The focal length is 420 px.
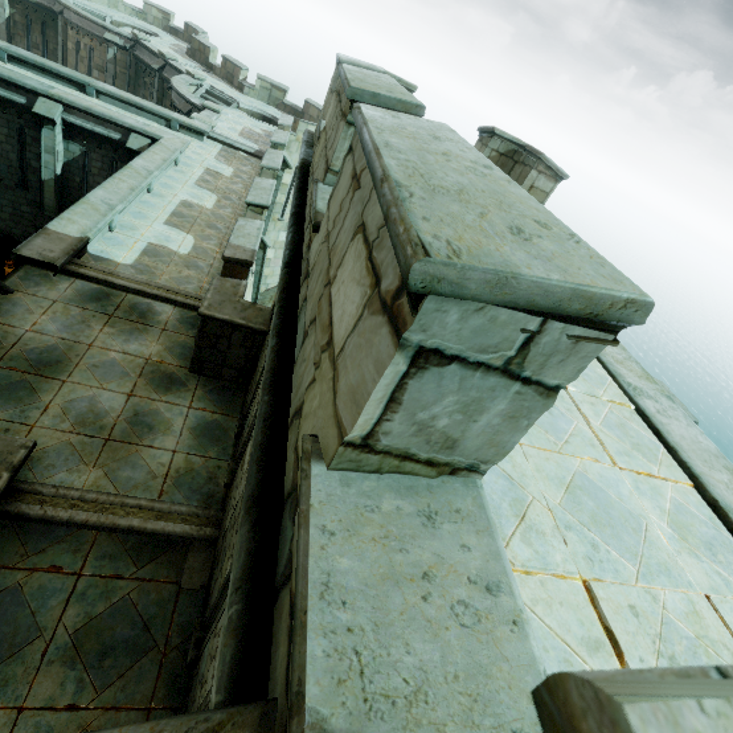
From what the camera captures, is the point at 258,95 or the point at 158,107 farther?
the point at 258,95

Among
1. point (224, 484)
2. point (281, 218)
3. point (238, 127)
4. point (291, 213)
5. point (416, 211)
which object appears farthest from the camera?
point (281, 218)

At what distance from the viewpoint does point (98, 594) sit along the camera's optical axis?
17.4ft

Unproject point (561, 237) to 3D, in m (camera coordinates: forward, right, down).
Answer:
(1.28, 0.60, -0.40)

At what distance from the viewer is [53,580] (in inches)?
206

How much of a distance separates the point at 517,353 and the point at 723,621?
7.96 feet

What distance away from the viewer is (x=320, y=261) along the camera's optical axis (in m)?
2.52

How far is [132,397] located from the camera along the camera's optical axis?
7447 millimetres

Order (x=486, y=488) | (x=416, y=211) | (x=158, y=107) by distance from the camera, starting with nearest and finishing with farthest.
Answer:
(x=416, y=211) < (x=486, y=488) < (x=158, y=107)

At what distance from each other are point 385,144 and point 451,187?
0.50 metres

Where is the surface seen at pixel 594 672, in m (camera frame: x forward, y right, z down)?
(0.36, 0.19, 0.26)

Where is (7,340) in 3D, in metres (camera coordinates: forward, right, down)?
(7.27, -6.14, -0.46)

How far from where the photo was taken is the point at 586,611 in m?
2.05

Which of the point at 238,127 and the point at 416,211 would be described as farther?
the point at 238,127

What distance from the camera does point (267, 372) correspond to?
2.35 meters

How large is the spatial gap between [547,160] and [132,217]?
440 inches

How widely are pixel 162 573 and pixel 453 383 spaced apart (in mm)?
6041

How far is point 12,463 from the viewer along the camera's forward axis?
5.34 metres

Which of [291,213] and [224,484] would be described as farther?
[224,484]

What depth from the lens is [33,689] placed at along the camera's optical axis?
450cm

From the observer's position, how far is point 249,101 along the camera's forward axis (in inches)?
1105

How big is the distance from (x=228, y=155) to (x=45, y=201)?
25.4 ft

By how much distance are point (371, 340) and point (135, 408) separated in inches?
287
